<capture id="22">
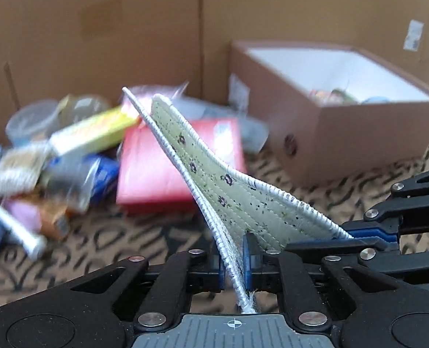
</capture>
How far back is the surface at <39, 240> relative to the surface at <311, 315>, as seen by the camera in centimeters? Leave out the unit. 18.7
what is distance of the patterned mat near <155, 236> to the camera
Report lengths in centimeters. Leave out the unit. 28.4
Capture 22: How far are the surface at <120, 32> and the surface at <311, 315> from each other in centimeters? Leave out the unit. 44.7
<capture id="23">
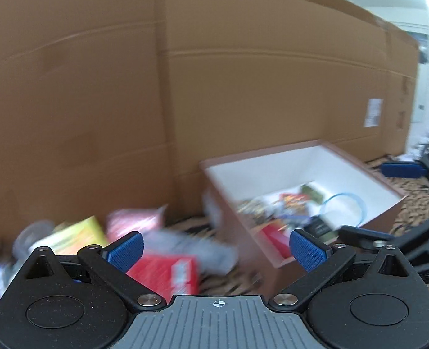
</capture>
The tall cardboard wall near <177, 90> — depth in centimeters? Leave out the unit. 36.8
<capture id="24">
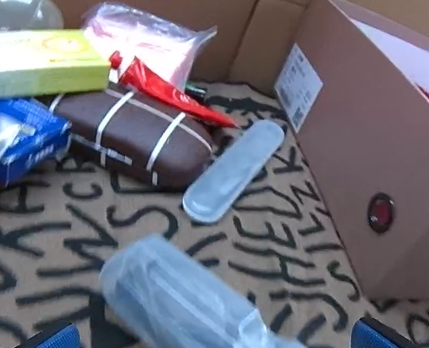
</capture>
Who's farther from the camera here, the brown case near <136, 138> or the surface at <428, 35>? surface at <428, 35>
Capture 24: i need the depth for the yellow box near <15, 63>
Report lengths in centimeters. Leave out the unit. 25.4
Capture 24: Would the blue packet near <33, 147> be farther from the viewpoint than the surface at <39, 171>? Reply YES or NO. NO
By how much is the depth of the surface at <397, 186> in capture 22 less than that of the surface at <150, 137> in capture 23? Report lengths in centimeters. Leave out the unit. 26.0
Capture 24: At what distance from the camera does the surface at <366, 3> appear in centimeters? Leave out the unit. 40.2
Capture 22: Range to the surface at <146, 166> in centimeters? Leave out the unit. 29.7
